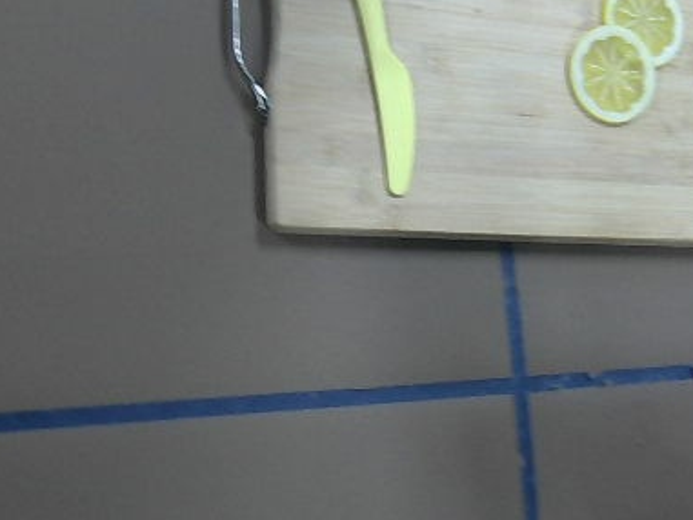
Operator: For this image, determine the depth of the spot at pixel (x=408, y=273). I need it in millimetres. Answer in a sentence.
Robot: Looking through the camera, the spot at pixel (x=408, y=273) is about 483 millimetres away.
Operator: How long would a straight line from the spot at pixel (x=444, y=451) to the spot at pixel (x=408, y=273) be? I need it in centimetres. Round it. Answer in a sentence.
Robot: The Euclidean distance from the spot at pixel (x=444, y=451) to the spot at pixel (x=408, y=273) measures 10 centimetres.
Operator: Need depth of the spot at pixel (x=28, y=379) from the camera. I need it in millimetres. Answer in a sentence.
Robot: In camera coordinates, the spot at pixel (x=28, y=379) has a depth of 416 millimetres.
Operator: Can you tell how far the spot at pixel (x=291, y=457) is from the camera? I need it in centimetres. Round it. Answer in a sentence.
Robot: From where the picture was taken, the spot at pixel (x=291, y=457) is about 45 centimetres away.
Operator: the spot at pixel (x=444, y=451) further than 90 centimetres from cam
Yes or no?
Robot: no
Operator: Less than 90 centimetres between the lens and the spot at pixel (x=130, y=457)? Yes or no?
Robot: yes
